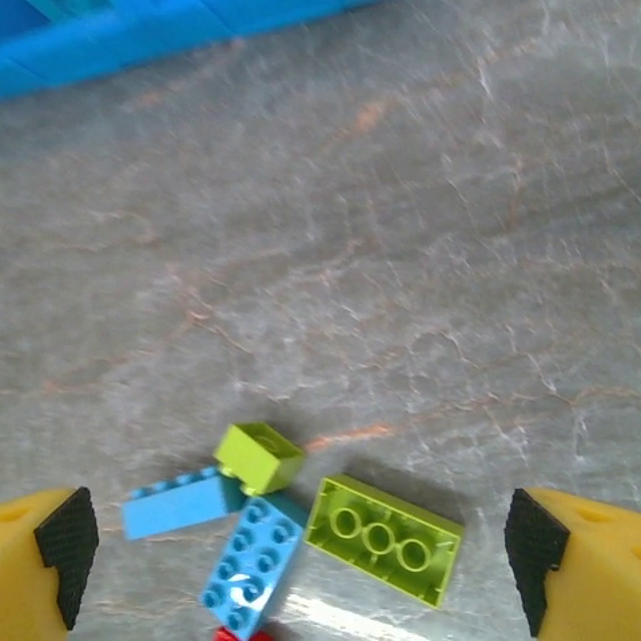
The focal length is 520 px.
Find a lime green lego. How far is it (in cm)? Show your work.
Pixel: (382, 534)
Edge pixels: (313, 507), (452, 568)
Apparent span = sqrt((452 - 313)**2 + (568 - 507)**2) = 152 px
True span ~ 6.5 cm
Distance from the camera = focal length * true span / apparent span = 520 * 6.5 / 152 = 22.2 cm
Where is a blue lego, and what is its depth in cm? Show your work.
Pixel: (241, 590)
Edge pixels: (225, 549), (282, 577)
Apparent span = sqrt((282 - 225)**2 + (577 - 549)**2) = 64 px
True span ~ 3.2 cm
Distance from the camera = focal length * true span / apparent span = 520 * 3.2 / 64 = 26.0 cm
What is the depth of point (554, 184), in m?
0.241
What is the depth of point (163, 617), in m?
0.290
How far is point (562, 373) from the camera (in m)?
0.227
